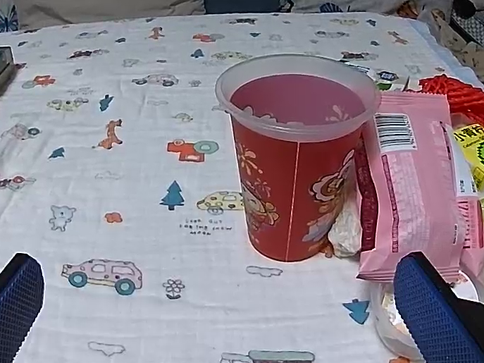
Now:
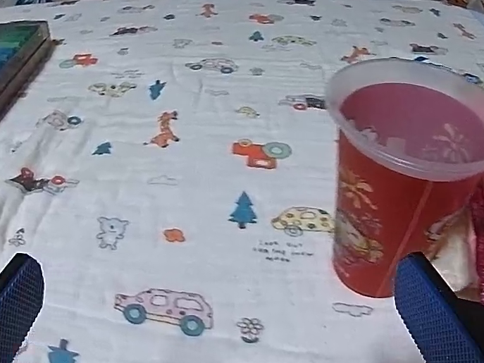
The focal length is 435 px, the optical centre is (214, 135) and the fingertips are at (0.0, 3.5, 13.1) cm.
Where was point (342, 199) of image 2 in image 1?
[240, 170]
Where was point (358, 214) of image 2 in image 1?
[251, 180]
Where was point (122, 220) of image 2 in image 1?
[70, 208]
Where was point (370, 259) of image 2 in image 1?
[270, 222]
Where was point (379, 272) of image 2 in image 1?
[280, 234]
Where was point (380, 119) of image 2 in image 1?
[268, 102]
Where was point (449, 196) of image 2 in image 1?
[323, 157]
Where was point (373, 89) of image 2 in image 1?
[265, 80]
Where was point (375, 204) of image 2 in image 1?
[261, 169]
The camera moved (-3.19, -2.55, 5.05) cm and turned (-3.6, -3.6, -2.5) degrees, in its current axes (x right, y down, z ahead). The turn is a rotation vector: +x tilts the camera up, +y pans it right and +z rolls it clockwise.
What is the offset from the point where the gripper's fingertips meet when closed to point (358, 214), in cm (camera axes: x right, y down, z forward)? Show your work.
In image 1: (251, 180)
Lens distortion: too large to triangulate
Estimated depth ≈ 19.5 cm
Right of the camera ≈ 6.8 cm
Down from the camera ≈ 3.7 cm
Offset = (right, down, depth) - fingertips = (6.8, 3.7, 19.5) - (0.0, 3.5, 13.1) = (6.8, 0.2, 6.4) cm
Is that point where the fingertips would close? no
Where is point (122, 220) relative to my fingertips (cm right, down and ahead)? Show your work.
In image 1: (70, 208)
Lens distortion: small
Without the rotation = (70, 208) rotated by (3.6, 3.6, 2.5) degrees = (98, 173)
Shift in y = 173 - 220 = -47 px
Pixels from centre = 173 - 135 = 38 px
Depth = (focal length × move down - pixels from centre × move ahead) / shift = (435 × (-2.55) - 38 × 5.05) / (-47) = (-1109.25 - 191.9) / (-47) = -1301.15 / (-47) = 27.7 cm
Right of the camera ≈ -6.0 cm
Down from the camera ≈ 5.5 cm
Offset = (right, down, depth) - fingertips = (-6.0, 5.5, 27.7) - (0.0, 3.5, 13.1) = (-6.0, 2.0, 14.6) cm
Is that point where the fingertips would close? no
